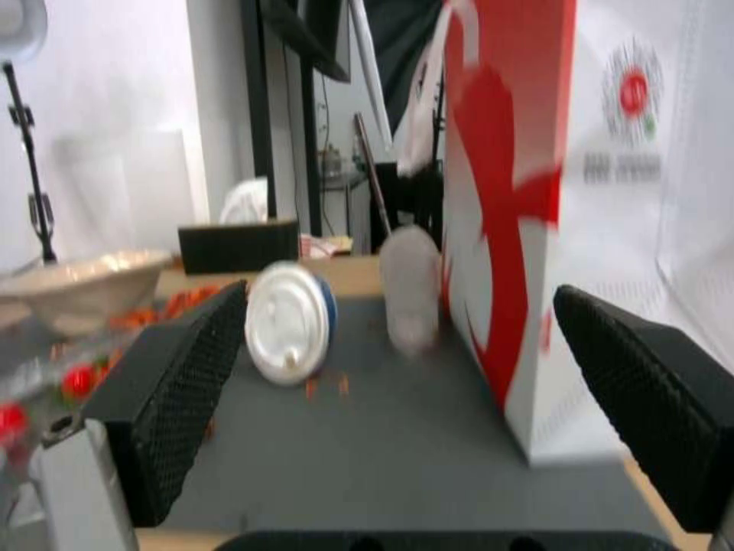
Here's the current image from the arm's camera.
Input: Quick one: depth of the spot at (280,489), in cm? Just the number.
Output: 26.6
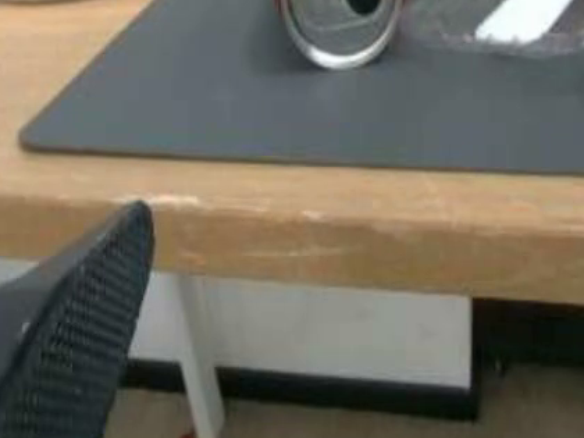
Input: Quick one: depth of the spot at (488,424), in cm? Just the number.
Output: 114.2
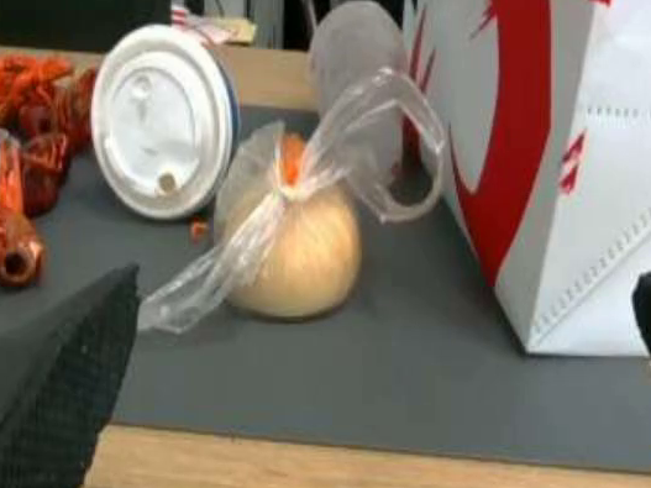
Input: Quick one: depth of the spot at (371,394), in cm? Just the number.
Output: 27.4
